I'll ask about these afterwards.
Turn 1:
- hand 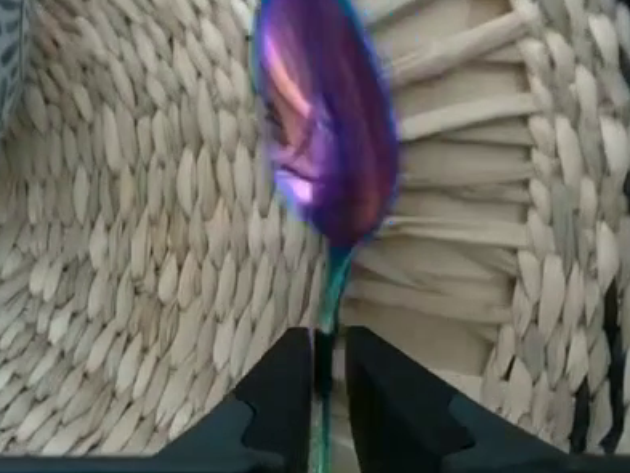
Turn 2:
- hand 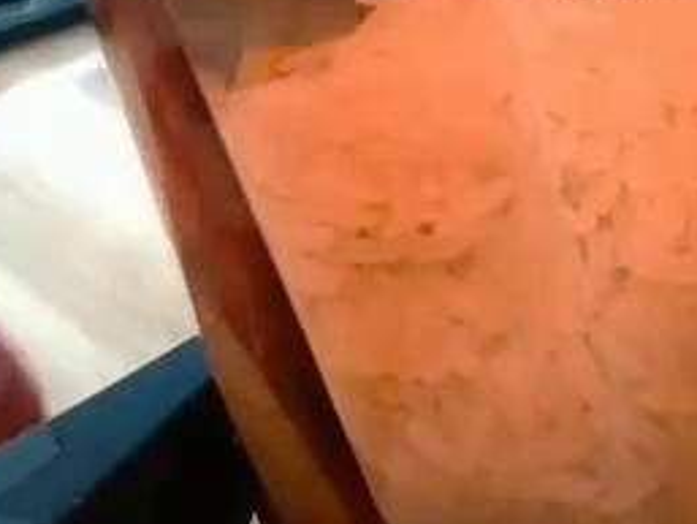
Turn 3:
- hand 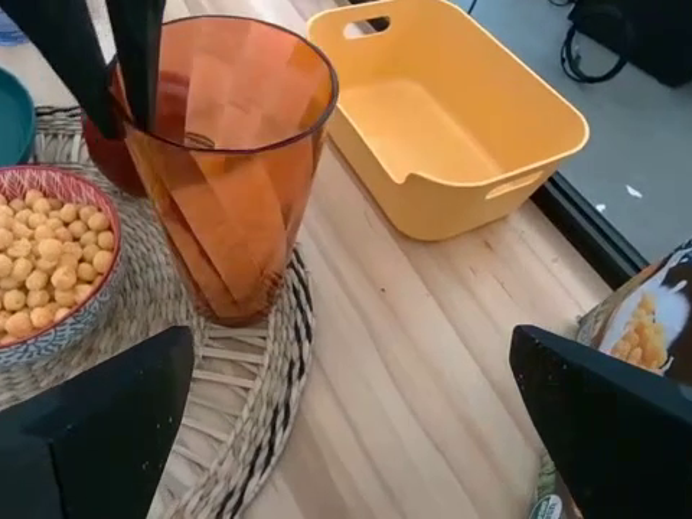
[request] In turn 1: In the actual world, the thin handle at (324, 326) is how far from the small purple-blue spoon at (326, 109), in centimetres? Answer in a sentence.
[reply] The 3D distance between the thin handle at (324, 326) and the small purple-blue spoon at (326, 109) comes to 4.6cm.
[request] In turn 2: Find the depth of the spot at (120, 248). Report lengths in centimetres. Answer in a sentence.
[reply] The spot at (120, 248) appears at a camera distance of 42.8cm.
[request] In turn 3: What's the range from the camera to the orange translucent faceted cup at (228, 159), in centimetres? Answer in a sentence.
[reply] Relative to the camera, the orange translucent faceted cup at (228, 159) sits at a depth of 16.5cm.
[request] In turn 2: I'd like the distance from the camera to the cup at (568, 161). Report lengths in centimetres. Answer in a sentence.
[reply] The estimated depth of the cup at (568, 161) from the camera is 5.3cm.
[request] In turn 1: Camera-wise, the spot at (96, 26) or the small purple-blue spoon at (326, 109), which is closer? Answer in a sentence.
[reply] Of the two, the spot at (96, 26) and the small purple-blue spoon at (326, 109), the one nearest the camera is the small purple-blue spoon at (326, 109).
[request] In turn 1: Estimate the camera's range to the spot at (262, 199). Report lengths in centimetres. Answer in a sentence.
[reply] In camera coordinates, the spot at (262, 199) has a depth of 11.9cm.
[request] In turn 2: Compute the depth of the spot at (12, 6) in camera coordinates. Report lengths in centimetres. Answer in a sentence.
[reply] Measured from the camera, the spot at (12, 6) is 63.0cm away.
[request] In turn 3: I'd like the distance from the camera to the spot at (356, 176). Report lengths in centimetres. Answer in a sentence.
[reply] Along the camera's viewing axis, the spot at (356, 176) is 38.7cm out.
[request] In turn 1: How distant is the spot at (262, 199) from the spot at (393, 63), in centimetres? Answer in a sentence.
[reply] In the real scene, the spot at (393, 63) and the spot at (262, 199) are separated by 4.3cm, point to point.
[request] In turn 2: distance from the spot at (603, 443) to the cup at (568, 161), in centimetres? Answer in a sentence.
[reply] The distance from the spot at (603, 443) to the cup at (568, 161) is 2.2cm.
